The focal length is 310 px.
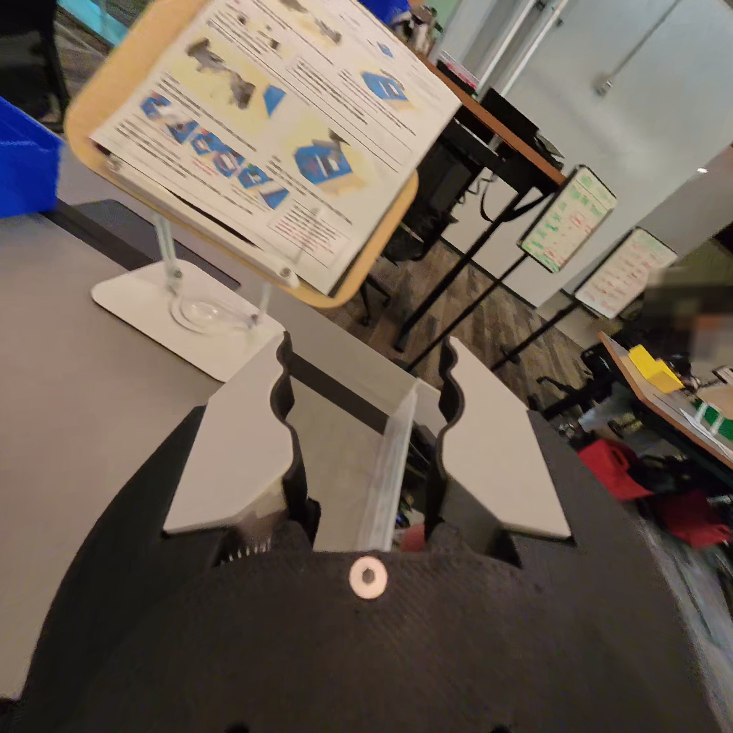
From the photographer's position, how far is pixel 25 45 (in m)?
0.95

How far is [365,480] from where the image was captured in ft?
1.42

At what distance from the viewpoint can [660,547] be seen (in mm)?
2200

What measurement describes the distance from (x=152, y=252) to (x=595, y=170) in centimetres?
457.8

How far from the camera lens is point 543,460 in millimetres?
75

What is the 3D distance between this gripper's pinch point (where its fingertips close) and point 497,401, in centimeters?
7.6

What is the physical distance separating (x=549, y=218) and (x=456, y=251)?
343.2cm

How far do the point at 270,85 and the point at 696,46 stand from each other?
4.72 meters

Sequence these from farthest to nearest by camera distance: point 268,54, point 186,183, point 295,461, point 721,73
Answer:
1. point 721,73
2. point 268,54
3. point 186,183
4. point 295,461

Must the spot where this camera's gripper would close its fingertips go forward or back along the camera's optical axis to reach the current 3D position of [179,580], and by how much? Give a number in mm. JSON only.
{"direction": "back", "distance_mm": 100}

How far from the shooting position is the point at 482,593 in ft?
0.16

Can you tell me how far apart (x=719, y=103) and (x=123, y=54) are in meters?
5.00

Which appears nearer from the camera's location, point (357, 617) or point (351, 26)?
point (357, 617)

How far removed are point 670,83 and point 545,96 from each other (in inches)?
42.80

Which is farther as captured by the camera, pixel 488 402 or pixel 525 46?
pixel 525 46

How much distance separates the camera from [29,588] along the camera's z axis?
9.04 inches

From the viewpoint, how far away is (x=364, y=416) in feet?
1.67

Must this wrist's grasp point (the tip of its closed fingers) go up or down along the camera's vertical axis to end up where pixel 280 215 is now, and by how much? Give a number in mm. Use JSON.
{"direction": "up", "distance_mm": 157}

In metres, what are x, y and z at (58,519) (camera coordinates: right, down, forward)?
(-0.260, 0.129, 0.260)

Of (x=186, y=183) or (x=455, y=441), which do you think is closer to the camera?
(x=455, y=441)

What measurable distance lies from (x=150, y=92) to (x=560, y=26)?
4458 millimetres

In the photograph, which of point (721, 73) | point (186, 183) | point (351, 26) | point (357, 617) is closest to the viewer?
point (357, 617)

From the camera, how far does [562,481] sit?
0.07m

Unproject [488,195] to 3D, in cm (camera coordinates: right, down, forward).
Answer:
(149.0, -208.1, 374.6)

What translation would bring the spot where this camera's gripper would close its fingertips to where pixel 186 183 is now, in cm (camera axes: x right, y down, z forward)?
(-19.1, -17.9, 17.3)

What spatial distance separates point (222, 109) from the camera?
340 millimetres

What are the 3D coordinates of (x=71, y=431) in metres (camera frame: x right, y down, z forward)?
(-0.288, 0.063, 0.301)
